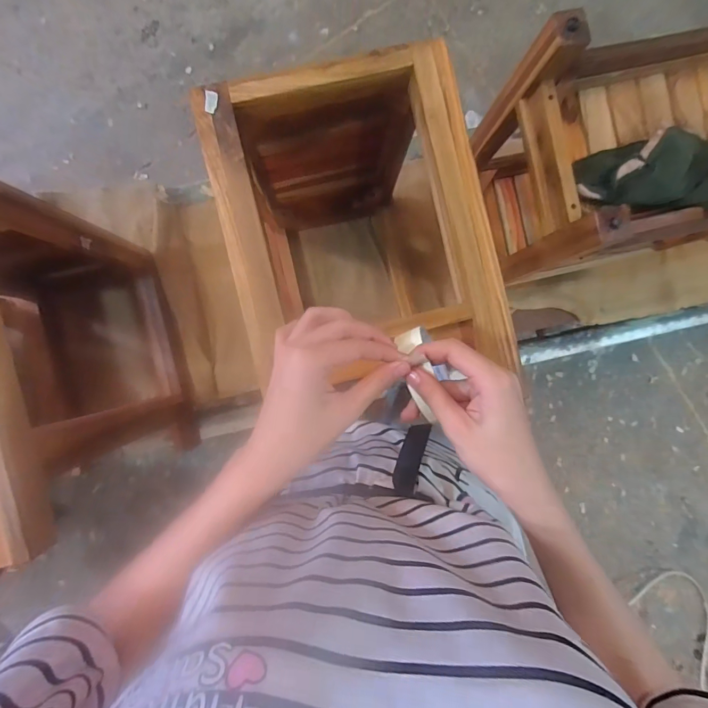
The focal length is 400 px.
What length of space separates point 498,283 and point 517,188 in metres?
0.646

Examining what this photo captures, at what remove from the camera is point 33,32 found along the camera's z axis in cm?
131.3

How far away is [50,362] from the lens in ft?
2.992

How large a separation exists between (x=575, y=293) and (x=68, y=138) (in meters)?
1.667

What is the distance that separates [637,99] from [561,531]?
0.730 meters

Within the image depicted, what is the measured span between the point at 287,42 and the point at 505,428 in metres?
1.590

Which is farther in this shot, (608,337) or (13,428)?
(608,337)

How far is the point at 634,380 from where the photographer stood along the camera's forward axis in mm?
1397

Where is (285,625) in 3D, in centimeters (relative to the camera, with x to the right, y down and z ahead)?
(-2.8, 11.0, 16.2)

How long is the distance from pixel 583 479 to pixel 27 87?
92.70 inches

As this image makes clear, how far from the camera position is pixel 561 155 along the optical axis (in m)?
0.600

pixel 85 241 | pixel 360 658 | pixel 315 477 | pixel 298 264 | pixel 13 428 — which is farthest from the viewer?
pixel 298 264

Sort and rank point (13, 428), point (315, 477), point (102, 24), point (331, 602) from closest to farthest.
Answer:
point (331, 602), point (315, 477), point (13, 428), point (102, 24)

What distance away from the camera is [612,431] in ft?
4.694

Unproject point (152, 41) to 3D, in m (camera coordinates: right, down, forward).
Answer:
(-0.657, -1.019, 1.301)

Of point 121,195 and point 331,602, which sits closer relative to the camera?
point 331,602

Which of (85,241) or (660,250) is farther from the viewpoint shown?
(660,250)

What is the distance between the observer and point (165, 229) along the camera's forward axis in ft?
2.970

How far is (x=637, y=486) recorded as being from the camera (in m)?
1.435

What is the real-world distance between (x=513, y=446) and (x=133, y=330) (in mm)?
947

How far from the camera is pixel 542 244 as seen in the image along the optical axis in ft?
2.150

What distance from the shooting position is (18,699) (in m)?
0.196

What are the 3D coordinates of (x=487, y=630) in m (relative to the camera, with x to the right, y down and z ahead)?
(0.056, 0.116, 0.168)
